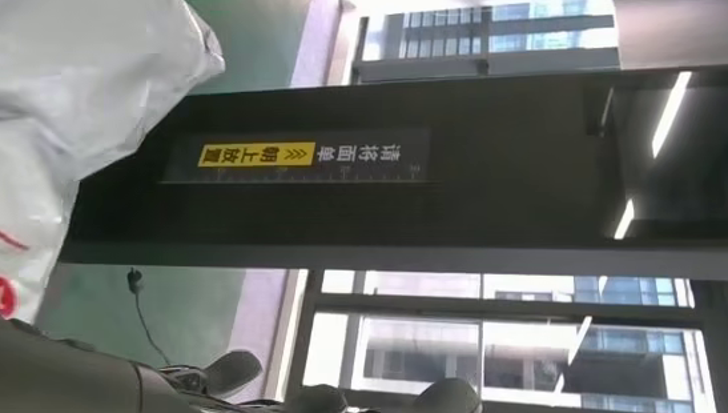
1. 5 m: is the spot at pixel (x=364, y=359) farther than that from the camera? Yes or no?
no
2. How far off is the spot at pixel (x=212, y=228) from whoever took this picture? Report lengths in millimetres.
361
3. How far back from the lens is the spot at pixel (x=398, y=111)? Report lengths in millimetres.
380
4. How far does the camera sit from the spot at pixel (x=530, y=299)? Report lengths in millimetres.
2233
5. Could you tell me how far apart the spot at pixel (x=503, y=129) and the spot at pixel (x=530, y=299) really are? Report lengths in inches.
78.7
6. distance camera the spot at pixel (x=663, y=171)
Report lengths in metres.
0.322
